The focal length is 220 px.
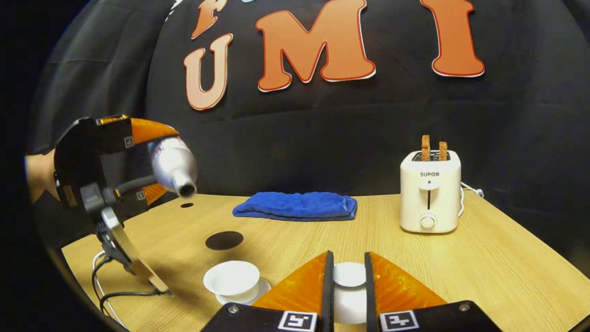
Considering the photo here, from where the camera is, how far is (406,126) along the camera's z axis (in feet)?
1.70

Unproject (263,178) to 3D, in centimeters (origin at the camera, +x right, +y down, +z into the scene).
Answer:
(-11.6, 5.1, 78.3)

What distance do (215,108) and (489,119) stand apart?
922 millimetres

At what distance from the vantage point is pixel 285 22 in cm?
58.9

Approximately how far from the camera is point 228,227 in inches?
22.41

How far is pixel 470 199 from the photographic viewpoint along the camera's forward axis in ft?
1.41

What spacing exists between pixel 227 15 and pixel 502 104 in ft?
3.59

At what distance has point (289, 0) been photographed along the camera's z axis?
22.45 inches

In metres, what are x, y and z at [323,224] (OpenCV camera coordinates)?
(0.066, 0.165, 0.525)

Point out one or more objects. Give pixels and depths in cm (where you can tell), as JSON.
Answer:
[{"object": "wooden table", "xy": [487, 276], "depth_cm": 17.9}, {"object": "bottle", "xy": [174, 165]}, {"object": "cable", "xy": [112, 294]}, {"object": "dark round coaster", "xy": [224, 240], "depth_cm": 48.9}, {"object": "white teacup lid", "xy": [349, 276], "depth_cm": 11.9}, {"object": "folded blue cloth", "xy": [296, 206], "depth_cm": 60.9}]

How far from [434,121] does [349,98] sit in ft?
0.81

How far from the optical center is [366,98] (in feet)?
1.79

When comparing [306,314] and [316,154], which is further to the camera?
[316,154]

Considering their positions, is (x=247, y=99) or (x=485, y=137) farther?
(x=247, y=99)

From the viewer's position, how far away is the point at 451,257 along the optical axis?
0.849 ft

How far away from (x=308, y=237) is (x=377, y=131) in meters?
0.36

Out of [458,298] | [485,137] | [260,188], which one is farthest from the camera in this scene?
[260,188]

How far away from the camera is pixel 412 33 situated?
1.355ft
